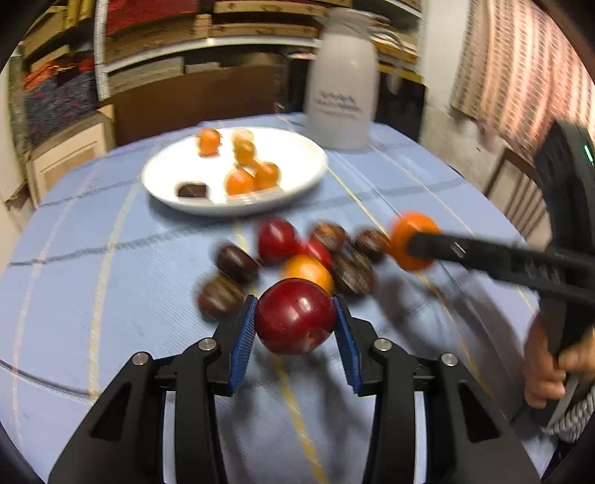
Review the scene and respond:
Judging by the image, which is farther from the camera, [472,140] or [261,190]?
[472,140]

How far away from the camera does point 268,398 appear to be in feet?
0.411

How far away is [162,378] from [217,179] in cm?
28.6

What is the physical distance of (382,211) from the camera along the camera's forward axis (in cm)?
27.8

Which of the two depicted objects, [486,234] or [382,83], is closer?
[486,234]

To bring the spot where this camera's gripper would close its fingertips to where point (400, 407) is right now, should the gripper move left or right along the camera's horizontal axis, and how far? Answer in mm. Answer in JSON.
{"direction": "right", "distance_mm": 30}

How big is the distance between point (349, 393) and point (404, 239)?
111mm

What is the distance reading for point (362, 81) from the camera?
322mm

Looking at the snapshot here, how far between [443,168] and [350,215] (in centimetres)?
31.4

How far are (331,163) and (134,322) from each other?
1.181 feet

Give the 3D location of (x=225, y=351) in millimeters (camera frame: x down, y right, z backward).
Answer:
(38, -25, -74)

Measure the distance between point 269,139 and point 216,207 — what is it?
228 millimetres

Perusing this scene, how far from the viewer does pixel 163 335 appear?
0.484 ft

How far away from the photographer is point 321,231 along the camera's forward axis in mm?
211

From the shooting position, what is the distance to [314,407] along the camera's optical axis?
0.400 ft

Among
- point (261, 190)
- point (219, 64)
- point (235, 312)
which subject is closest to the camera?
point (235, 312)

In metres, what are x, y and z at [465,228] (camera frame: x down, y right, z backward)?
(-0.025, 0.254, -0.268)

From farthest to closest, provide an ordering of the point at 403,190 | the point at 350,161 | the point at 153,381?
the point at 350,161 > the point at 403,190 > the point at 153,381

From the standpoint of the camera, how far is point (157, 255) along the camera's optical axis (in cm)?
20.3

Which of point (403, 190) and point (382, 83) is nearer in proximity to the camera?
point (403, 190)

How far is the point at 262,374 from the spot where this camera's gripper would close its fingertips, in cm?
5.8

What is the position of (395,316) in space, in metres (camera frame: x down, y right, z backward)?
(0.060, 0.086, -0.173)

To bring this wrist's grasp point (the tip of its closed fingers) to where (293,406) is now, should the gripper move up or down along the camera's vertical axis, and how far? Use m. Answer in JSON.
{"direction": "down", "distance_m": 0.070}

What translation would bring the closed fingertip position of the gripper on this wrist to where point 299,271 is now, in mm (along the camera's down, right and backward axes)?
(-16, 4, -26)

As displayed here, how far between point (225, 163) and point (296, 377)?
317 mm

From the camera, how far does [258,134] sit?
0.382 m

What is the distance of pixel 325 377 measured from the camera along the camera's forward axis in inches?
5.42
